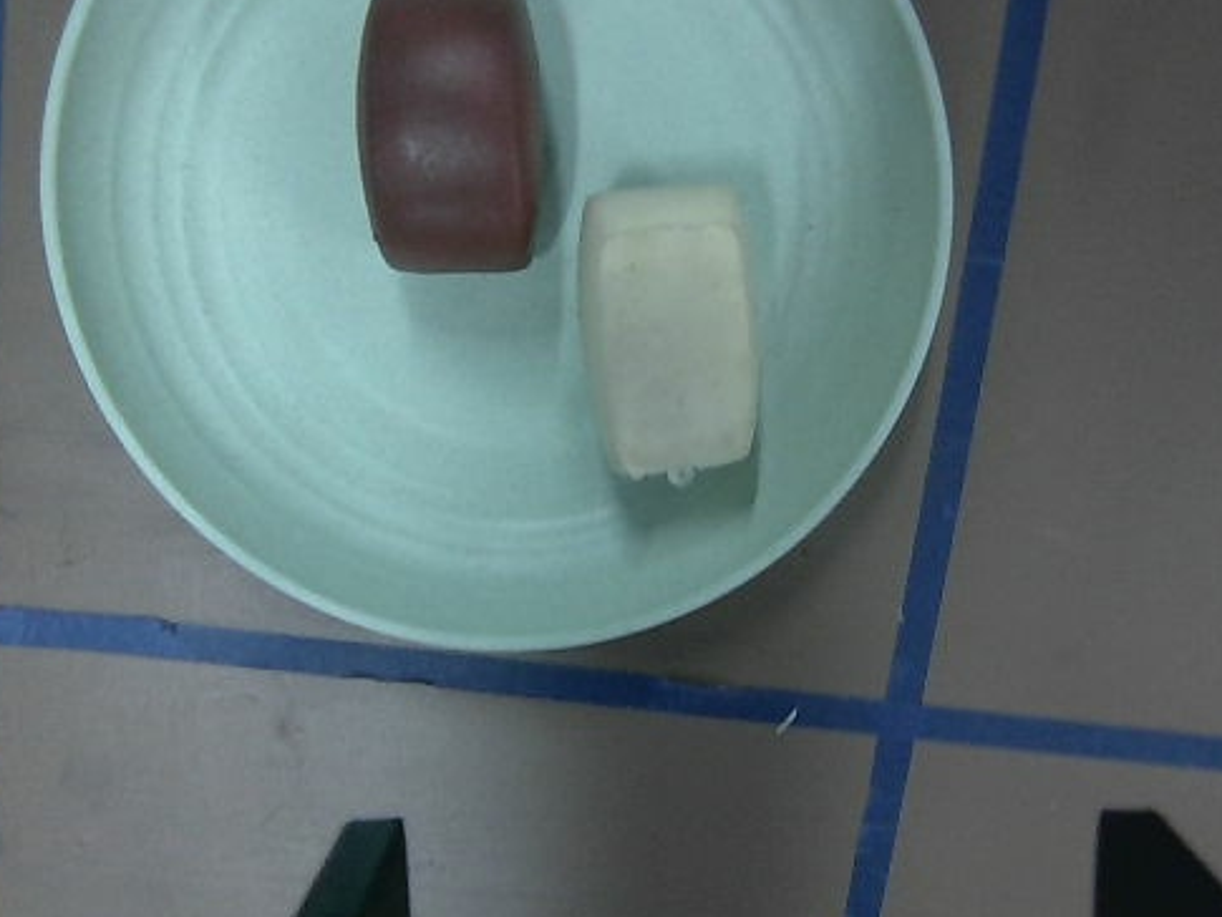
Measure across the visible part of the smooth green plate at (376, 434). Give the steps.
Physical size: about 19.7 cm
Edges: (46, 234), (948, 234)
Size in pixels = 948 - 46 = 902 px
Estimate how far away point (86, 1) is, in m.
0.243
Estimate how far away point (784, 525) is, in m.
0.274
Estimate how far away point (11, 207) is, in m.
0.275
